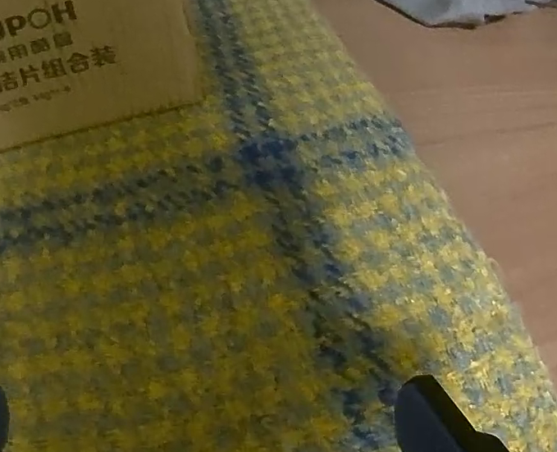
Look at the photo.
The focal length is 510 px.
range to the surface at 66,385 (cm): 19.9
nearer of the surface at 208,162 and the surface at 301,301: surface at 301,301
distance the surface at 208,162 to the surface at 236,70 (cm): 9.5
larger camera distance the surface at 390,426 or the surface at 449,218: surface at 449,218
